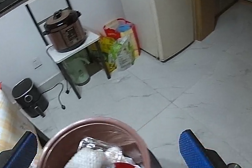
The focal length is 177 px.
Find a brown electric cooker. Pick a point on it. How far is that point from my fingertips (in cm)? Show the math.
Where the fingertips would meet: at (108, 129), depth: about 12.9 cm
Brown electric cooker: at (65, 31), depth: about 117.3 cm
Ahead = object depth - fingertip depth = 117.3 - 12.9 = 104.4 cm
Right of the fingertips: about -28.9 cm
Down from the fingertips: about -37.9 cm
Distance = sqrt(ahead^2 + right^2 + down^2) = sqrt(104.4^2 + (-28.9)^2 + (-37.9)^2) = 114.8 cm
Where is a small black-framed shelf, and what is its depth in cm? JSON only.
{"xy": [76, 51], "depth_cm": 127.9}
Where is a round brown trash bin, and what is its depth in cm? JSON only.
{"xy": [50, 154], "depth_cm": 39.7}
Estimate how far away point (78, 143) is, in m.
0.448
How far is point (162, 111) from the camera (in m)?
1.189
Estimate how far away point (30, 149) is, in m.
0.103
